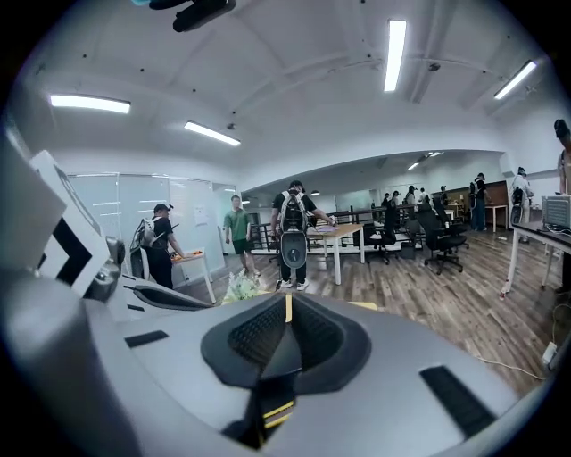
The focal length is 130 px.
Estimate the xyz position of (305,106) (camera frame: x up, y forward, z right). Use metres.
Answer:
(2.969, 2.644, 0.412)

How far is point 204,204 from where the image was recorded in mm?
3050

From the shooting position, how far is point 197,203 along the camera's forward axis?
2.88m

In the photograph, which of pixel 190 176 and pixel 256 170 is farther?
pixel 256 170

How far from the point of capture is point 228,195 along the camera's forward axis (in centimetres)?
400.2

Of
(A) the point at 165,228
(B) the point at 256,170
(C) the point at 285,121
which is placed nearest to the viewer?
(A) the point at 165,228

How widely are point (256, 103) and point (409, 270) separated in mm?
4343

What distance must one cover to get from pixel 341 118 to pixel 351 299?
12.059 ft

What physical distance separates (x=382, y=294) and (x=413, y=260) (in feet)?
4.24

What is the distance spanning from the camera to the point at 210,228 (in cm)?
315.8

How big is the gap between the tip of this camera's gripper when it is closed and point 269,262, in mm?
3348

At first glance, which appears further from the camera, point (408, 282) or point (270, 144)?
point (270, 144)

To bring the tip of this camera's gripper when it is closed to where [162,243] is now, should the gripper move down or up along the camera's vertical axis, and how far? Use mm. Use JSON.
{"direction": "down", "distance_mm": 129}

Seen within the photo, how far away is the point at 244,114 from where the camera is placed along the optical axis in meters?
2.56

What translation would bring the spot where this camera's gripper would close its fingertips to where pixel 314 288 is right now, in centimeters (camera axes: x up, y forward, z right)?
(-81.9, 170.8, 37.5)

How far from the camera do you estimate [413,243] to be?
2075 millimetres

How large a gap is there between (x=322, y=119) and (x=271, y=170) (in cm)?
188.8

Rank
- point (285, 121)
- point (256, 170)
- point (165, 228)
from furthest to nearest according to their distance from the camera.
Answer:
point (256, 170) → point (285, 121) → point (165, 228)

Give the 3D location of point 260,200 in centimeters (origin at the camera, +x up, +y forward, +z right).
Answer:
(126.9, 612.1, -128.8)

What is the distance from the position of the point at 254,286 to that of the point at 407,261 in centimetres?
265.9

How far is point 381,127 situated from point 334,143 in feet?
3.82

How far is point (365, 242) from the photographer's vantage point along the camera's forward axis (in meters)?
2.40

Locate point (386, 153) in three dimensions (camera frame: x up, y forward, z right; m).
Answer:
(1.609, 2.315, 2.110)

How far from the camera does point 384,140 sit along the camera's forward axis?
2278mm

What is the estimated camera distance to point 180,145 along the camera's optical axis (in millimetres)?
2418

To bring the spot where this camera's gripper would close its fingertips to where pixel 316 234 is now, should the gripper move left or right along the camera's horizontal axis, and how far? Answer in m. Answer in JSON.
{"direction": "right", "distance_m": 0.411}

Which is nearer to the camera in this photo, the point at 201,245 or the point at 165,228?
the point at 165,228
